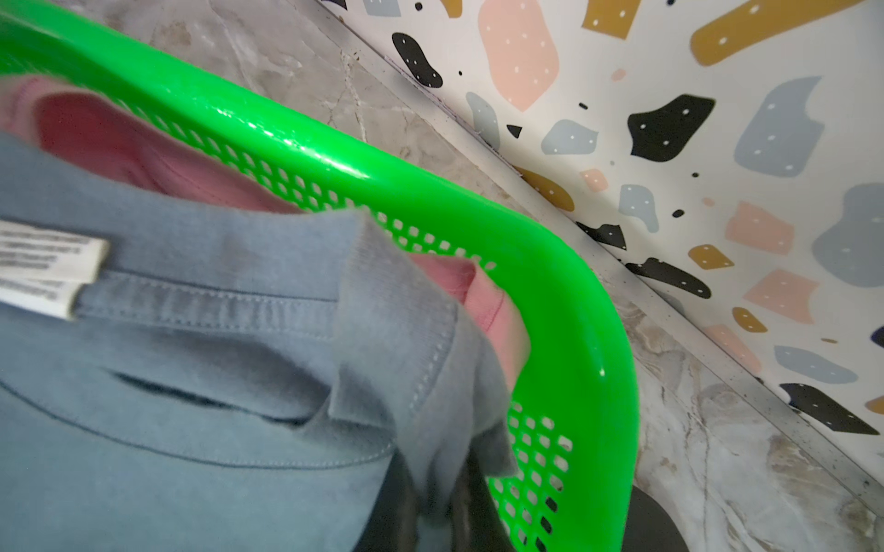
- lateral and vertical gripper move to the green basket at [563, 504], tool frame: right by 1.9 inches and down by 1.5 inches
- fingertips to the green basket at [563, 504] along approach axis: 0.3 inches
